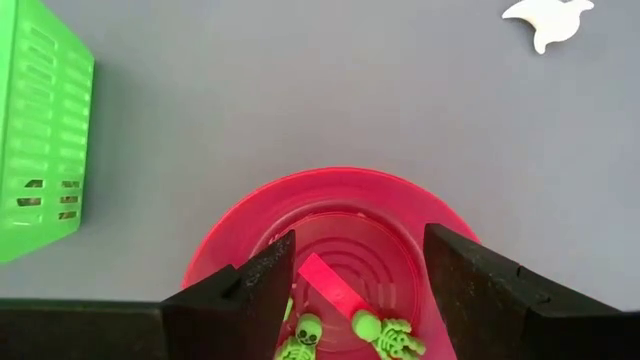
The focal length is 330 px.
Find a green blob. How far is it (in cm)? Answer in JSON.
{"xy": [365, 321], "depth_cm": 14.3}
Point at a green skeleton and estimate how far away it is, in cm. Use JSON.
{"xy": [396, 345], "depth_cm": 14.3}
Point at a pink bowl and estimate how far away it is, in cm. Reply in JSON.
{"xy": [356, 211], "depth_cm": 15.4}
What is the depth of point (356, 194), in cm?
14.4
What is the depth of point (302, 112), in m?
0.164
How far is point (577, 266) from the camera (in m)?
0.164
